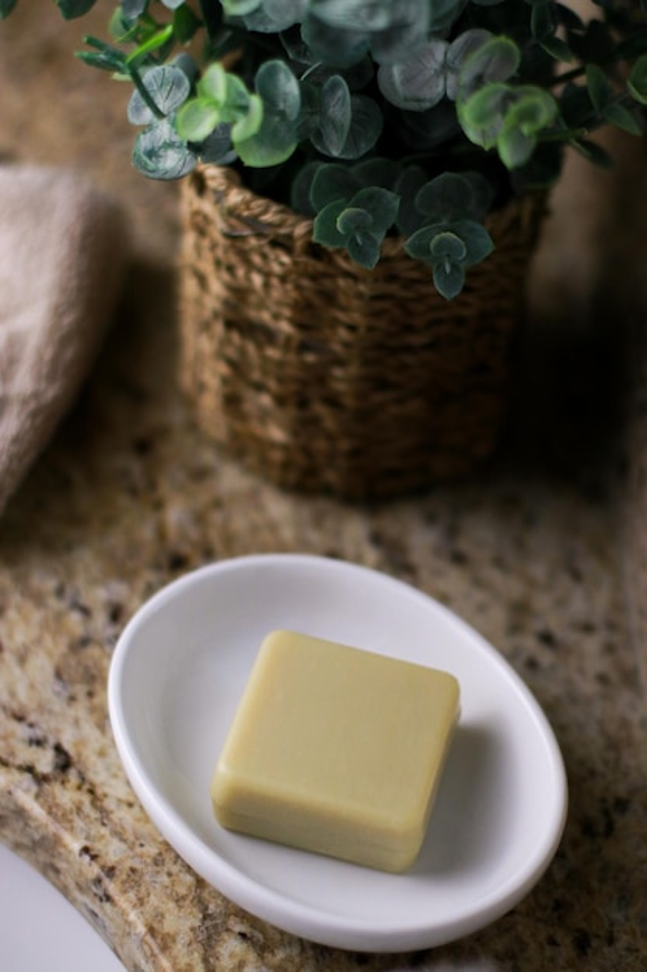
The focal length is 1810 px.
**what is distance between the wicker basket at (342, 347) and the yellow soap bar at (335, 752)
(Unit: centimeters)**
I get 13.6 centimeters.

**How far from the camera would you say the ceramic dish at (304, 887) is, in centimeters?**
Close to 52.3 centimeters.

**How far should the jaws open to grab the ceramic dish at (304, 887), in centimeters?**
About 10.9 centimeters, judging by the image.

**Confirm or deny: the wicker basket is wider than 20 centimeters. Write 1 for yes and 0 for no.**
0

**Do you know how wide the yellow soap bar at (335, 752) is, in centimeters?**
I'd estimate 6.5 centimeters.

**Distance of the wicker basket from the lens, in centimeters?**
Its depth is about 58.4 centimeters.

